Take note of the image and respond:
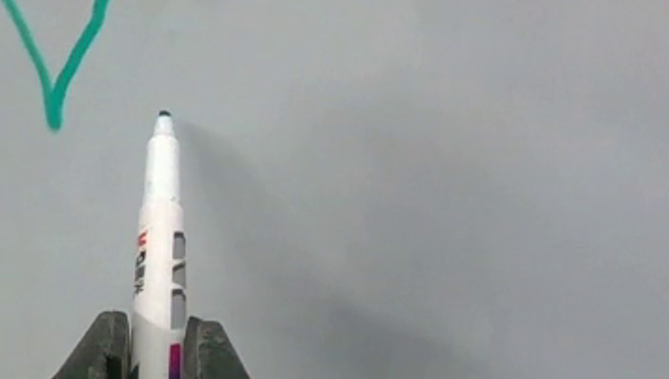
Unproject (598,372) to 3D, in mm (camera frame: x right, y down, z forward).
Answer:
(88, 63, 291)

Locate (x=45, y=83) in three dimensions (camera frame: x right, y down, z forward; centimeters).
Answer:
(-7.5, -2.8, 20.4)

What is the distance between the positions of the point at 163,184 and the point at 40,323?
0.119 meters

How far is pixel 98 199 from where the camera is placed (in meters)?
0.227

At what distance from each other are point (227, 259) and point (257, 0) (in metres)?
0.082

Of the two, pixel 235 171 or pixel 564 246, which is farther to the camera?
pixel 564 246

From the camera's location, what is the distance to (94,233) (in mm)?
234

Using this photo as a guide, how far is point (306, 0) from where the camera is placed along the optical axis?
20.0 cm

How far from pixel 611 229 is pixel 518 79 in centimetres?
6.2

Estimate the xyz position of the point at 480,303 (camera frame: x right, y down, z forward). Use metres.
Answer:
(0.045, 0.036, 0.266)

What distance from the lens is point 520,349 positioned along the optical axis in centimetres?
28.0

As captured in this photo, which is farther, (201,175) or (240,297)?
(240,297)

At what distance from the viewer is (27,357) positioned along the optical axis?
10.45 inches

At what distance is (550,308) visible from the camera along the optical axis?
0.270 m

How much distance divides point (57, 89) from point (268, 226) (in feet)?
0.238

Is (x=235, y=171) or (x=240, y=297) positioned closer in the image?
(x=235, y=171)

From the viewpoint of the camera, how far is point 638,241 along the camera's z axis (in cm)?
25.7

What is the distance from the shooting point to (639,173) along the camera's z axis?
243 millimetres

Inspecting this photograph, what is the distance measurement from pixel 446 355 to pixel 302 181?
0.291 ft

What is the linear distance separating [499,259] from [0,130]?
15.0 centimetres

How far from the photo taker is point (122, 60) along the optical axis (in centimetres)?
20.2
